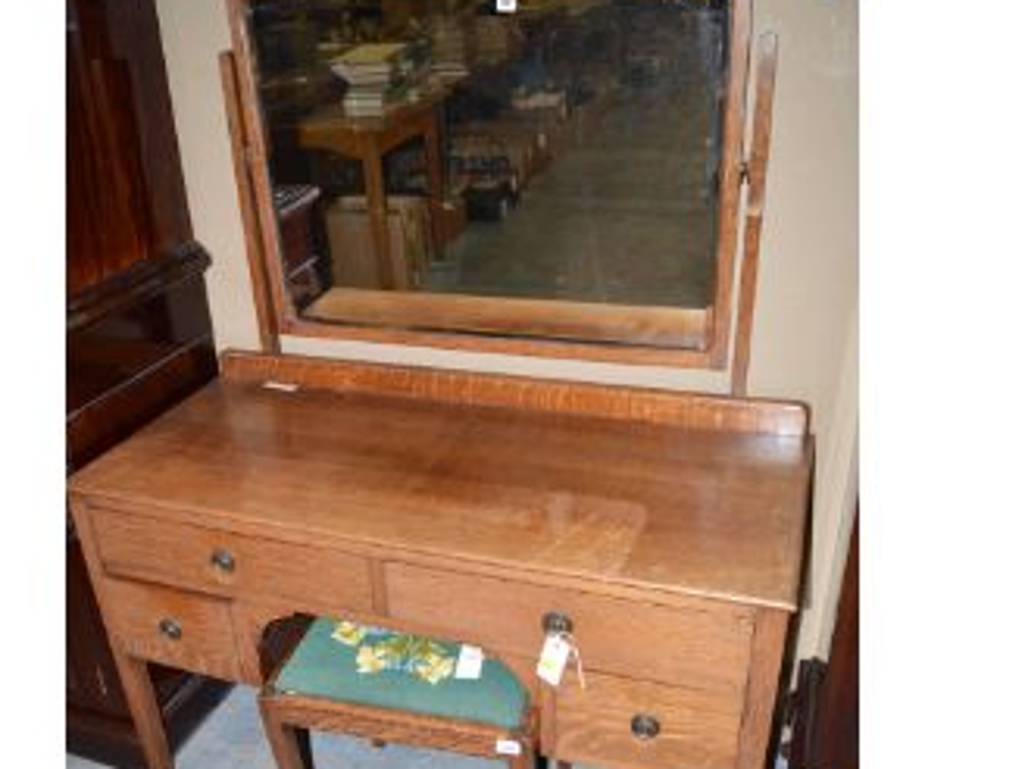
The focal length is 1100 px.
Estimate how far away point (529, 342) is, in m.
1.782
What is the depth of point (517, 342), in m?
1.788
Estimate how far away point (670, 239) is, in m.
1.638
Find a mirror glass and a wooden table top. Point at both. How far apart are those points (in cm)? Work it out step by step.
Mirror glass: at (498, 151), depth ≈ 162.9 cm
Wooden table top: at (479, 489), depth ≈ 157.4 cm
Gap in the image plane ≈ 50.2 cm
Depth gap = 162.9 − 157.4 = 5.5 cm
Straight-line distance = √(gap in the image plane² + depth gap²) = √(50.2² + 5.5²) = 50.5 cm
